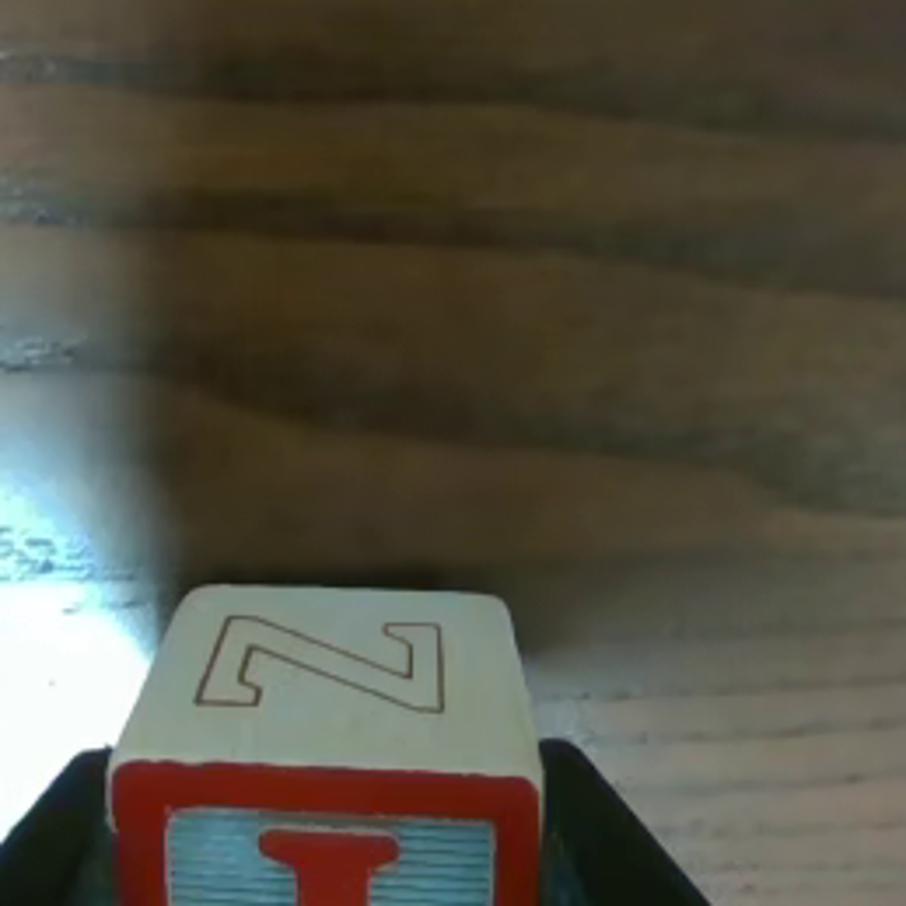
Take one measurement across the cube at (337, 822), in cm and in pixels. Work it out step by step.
True span ≈ 2.9 cm
Edges: (113, 822), (540, 822)
Span in pixels = 540 − 113 = 427 px
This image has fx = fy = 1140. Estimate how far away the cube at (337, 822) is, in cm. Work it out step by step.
Depth = focal length × true span ÷ span in pixels = 1140 × 2.9 ÷ 427 = 7.7 cm
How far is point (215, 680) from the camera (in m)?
0.089
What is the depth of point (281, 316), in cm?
10.2
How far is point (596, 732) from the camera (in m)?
0.113
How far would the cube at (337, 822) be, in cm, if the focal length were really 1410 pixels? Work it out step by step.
Depth = focal length × true span ÷ span in pixels = 1410 × 2.9 ÷ 427 = 9.6 cm
